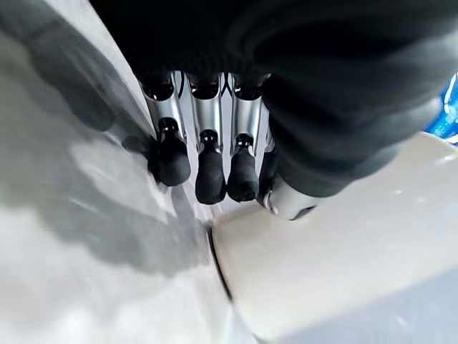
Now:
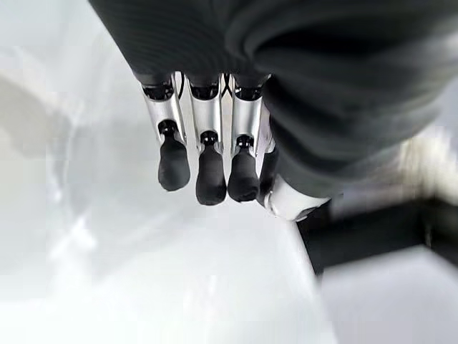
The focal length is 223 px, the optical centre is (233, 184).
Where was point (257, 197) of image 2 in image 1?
on the gripper
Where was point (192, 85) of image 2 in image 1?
on the gripper
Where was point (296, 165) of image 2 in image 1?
on the gripper
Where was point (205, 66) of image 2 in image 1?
on the gripper
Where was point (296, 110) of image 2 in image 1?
on the gripper
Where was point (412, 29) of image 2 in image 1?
on the gripper
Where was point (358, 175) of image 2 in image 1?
on the gripper
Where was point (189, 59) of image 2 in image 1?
on the gripper
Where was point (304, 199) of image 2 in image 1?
on the gripper
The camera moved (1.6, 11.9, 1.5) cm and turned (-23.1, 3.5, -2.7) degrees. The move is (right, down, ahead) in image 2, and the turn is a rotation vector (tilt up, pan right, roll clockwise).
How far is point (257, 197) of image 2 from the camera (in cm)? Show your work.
In image 1: it moves with the camera, so can't triangulate
Depth by eye: about 12.7 cm
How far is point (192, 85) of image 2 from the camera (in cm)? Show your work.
In image 1: it moves with the camera, so can't triangulate
Depth by eye: about 11.1 cm
